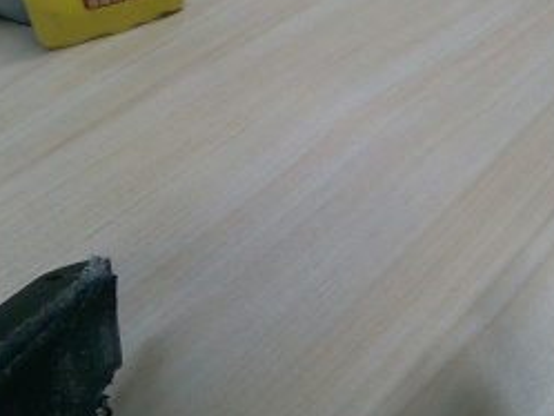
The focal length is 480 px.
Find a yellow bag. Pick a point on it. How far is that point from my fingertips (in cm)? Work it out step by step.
Where the fingertips would meet: pixel (351, 272), depth ≈ 11.2 cm
Yellow bag: pixel (83, 7), depth ≈ 13.4 cm
Ahead = object depth − fingertip depth = 13.4 − 11.2 = 2.2 cm
Right of the fingertips ≈ -7.3 cm
Down from the fingertips ≈ -7.3 cm
Total distance = √(ahead² + right² + down²) = √(2.2² + (-7.3)² + (-7.3)²) = 10.6 cm
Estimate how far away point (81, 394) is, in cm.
7.4
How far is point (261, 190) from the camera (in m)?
0.129
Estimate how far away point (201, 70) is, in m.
0.147
